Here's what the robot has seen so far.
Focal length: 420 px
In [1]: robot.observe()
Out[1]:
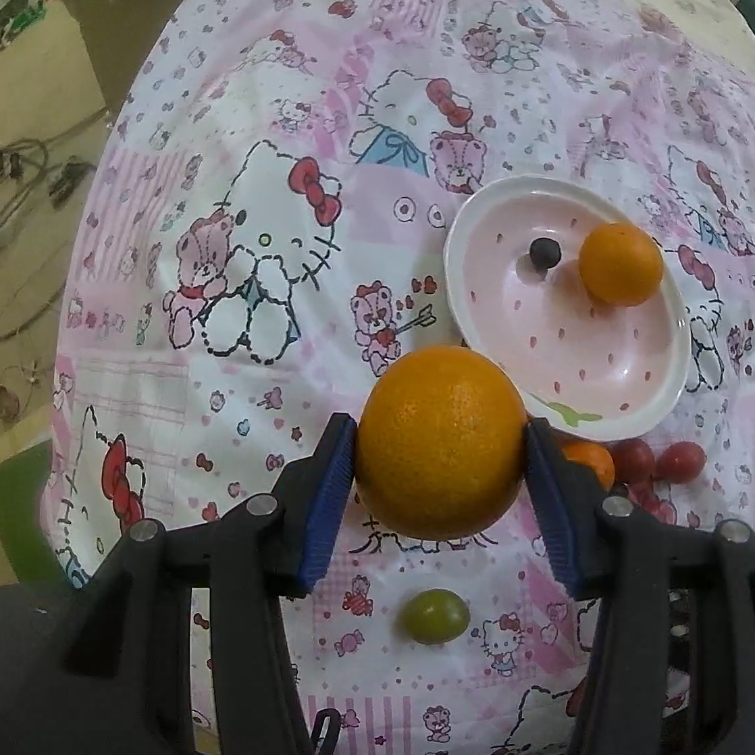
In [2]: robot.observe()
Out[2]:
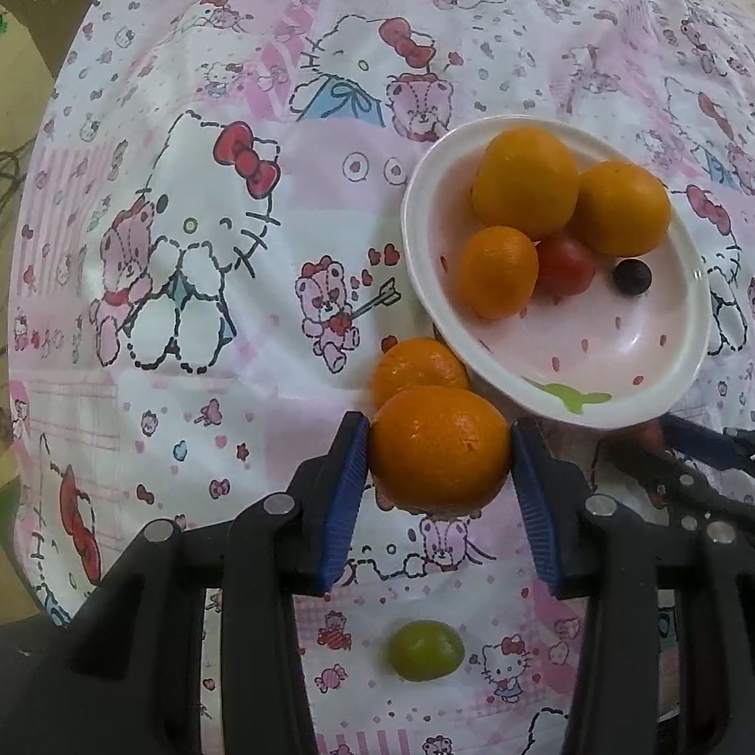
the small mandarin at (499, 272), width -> I'd say 0.04 metres.
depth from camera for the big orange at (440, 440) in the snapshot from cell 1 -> Roughly 0.10 metres from the viewpoint.
